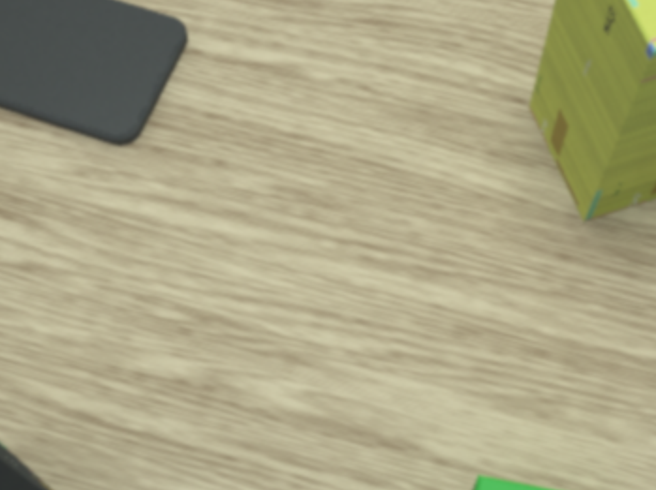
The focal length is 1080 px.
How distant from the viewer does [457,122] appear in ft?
1.572

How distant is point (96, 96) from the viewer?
482 millimetres

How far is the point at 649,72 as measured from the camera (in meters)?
0.355

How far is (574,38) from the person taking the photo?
1.328 feet

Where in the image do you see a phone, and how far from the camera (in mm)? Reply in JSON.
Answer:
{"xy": [25, 44], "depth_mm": 495}
